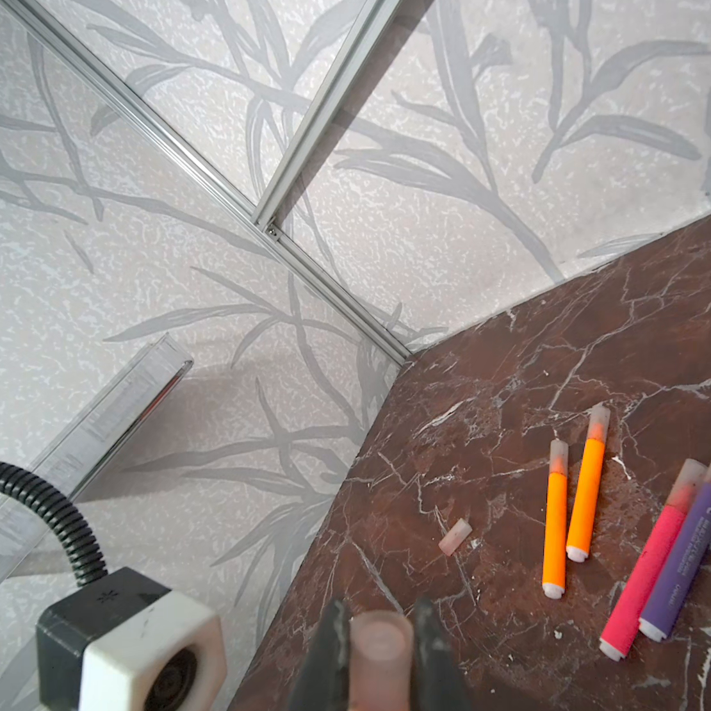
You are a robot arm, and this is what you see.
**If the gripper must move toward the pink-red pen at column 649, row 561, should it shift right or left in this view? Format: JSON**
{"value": "right"}

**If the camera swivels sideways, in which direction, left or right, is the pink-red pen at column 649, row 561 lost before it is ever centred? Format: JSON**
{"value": "left"}

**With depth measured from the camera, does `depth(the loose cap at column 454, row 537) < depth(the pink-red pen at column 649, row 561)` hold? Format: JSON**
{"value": "no"}

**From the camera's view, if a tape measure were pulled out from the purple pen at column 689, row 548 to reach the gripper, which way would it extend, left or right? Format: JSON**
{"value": "left"}

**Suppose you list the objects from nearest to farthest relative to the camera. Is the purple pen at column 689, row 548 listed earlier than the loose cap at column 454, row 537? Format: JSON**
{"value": "yes"}

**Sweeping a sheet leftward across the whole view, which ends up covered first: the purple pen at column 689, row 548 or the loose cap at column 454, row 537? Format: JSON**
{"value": "the purple pen"}

